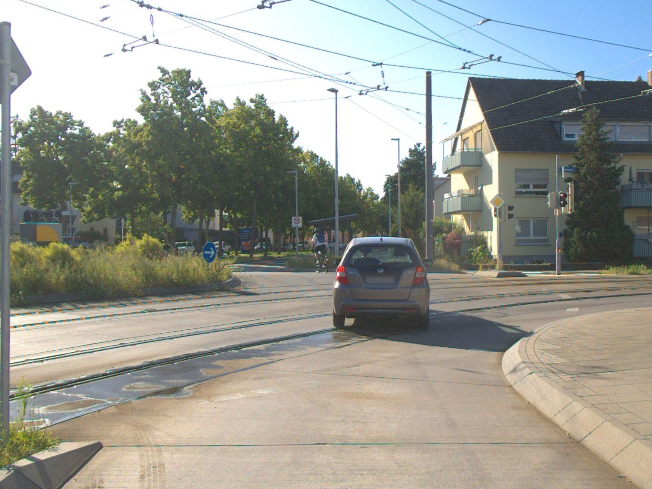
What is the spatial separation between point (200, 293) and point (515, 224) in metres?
26.1

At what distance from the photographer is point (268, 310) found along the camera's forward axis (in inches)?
566

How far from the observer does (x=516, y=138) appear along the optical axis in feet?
131

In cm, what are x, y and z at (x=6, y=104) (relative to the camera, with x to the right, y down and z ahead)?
(-227, -95, 491)

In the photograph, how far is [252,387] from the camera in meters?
7.20

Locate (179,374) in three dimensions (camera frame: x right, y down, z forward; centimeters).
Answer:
(-166, 140, 773)

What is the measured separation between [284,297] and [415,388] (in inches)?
407

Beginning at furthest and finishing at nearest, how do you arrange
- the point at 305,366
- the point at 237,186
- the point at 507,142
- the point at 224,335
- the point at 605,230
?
the point at 237,186, the point at 507,142, the point at 605,230, the point at 224,335, the point at 305,366

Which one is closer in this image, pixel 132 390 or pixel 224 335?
pixel 132 390

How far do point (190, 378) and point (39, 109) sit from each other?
4895 cm

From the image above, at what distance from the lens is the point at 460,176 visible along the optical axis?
47667mm

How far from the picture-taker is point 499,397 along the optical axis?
6710 millimetres

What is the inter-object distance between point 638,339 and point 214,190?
146 ft

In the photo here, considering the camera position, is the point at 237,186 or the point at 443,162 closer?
the point at 443,162

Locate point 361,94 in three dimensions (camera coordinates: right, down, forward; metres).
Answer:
(1.08, -4.41, 20.66)

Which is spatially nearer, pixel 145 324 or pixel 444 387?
pixel 444 387

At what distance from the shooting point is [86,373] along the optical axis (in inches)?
309

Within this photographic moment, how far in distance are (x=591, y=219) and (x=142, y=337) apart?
98.2 feet

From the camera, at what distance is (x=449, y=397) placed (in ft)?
21.6

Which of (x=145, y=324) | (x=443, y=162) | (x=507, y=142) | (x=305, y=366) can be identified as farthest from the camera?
(x=443, y=162)

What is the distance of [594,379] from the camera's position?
6546 mm

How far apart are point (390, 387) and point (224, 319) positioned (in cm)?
620

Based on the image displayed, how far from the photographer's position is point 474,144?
146 ft
